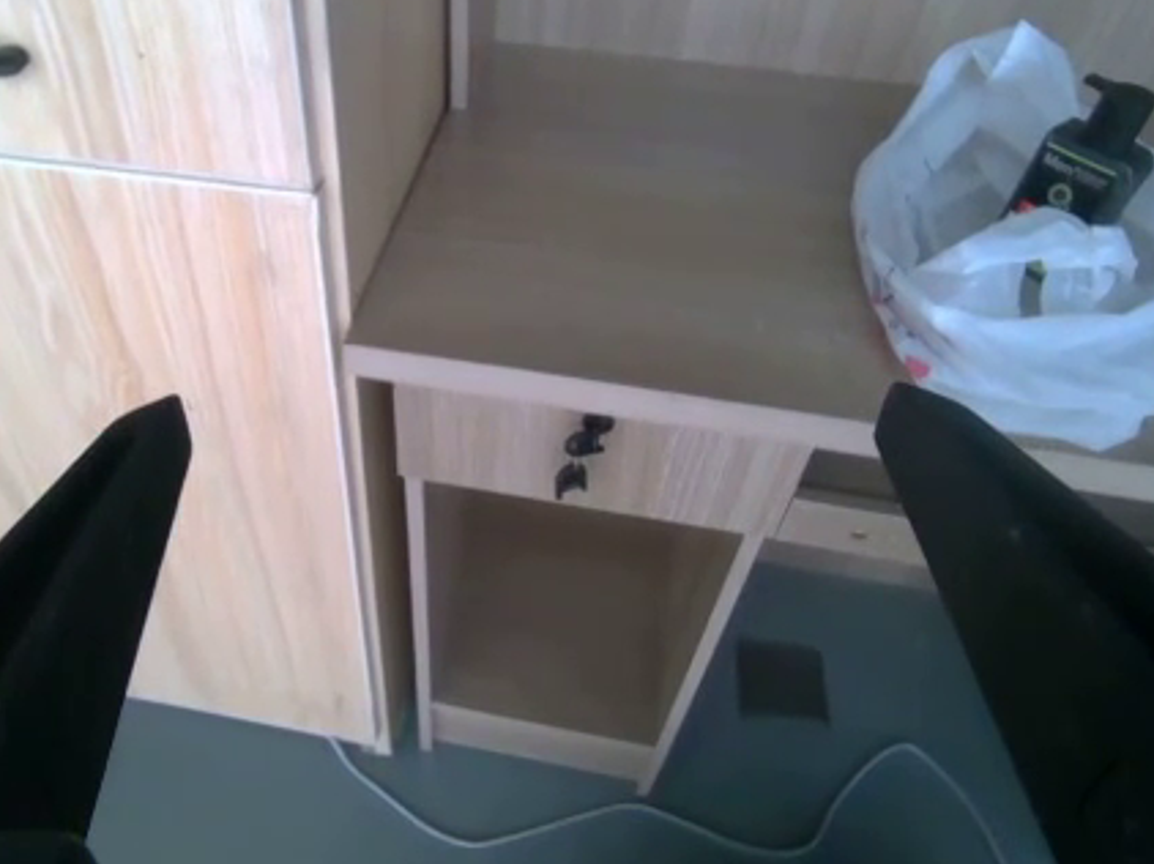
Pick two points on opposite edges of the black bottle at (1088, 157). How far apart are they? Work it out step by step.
Real span ≈ 6.1 cm
Edge pixels: (1049, 131), (1136, 188)
Span in the image = sqrt((1136 - 1049)^2 + (188 - 131)^2) = 104 px
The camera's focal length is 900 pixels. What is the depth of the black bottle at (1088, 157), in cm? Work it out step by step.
Distance from the camera = focal length * real span / span in the image = 900 * 6.1 / 104 = 52.8 cm
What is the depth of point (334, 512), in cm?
68.3
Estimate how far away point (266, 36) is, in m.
0.425
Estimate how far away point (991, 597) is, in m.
0.103
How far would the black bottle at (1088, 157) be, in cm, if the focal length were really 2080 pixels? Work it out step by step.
Distance from the camera = focal length * real span / span in the image = 2080 * 6.1 / 104 = 122.0 cm
